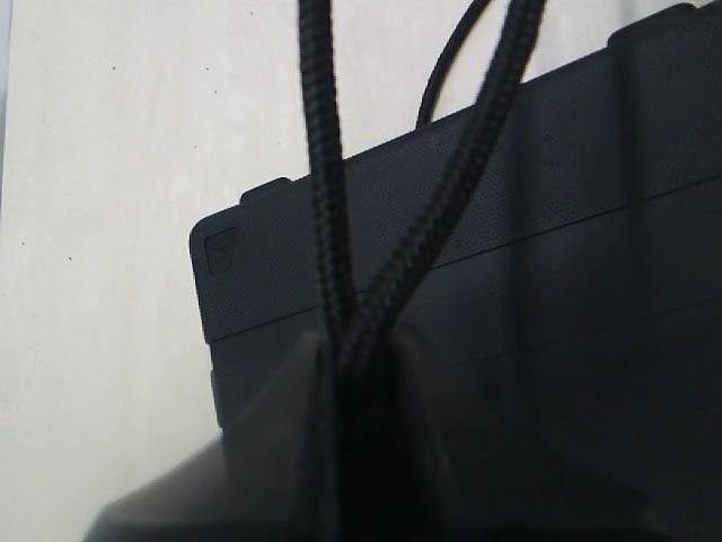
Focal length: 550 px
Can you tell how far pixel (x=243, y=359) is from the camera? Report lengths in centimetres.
Pixel (x=243, y=359) sits about 24.8 cm away.
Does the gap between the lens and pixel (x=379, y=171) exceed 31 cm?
No
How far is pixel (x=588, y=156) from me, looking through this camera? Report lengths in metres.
Looks like 0.200 m.
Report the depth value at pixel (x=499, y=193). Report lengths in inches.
The camera is 8.3 in from pixel (x=499, y=193).
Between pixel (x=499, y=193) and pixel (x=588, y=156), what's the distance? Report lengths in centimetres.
Approximately 3.3 cm.
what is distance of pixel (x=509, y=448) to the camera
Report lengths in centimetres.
7.3 cm or so.
